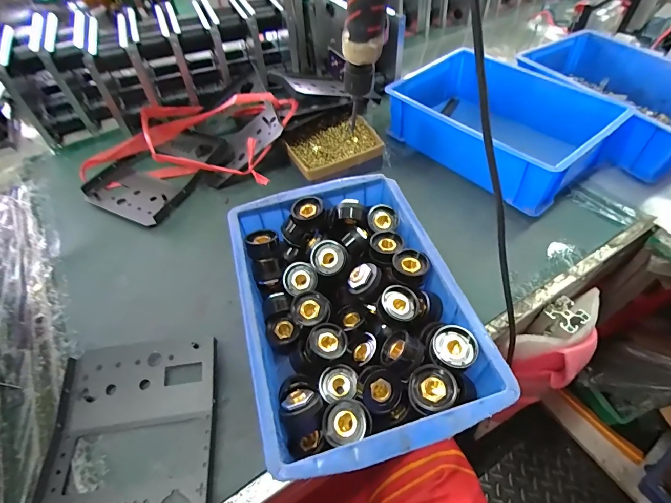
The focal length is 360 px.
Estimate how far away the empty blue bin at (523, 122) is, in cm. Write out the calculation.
Endpoints: (414, 72), (586, 170)
True span ≈ 31.3 cm
Span in pixels = √((586 - 414)² + (170 - 72)²) = 198 px
Distance from the camera = focal length × true span / span in pixels = 360 × 31.3 / 198 = 56.9 cm
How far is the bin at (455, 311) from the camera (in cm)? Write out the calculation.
Endpoints: (332, 180), (394, 458)
True span ≈ 30.3 cm
Span in pixels = √((394 - 332)² + (458 - 180)²) = 285 px
Distance from the camera = focal length × true span / span in pixels = 360 × 30.3 / 285 = 38.3 cm
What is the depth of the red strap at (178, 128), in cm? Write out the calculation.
Endpoints: (78, 175), (269, 179)
True span ≈ 30.4 cm
Span in pixels = √((269 - 78)² + (179 - 175)²) = 191 px
Distance from the camera = focal length × true span / span in pixels = 360 × 30.4 / 191 = 57.3 cm
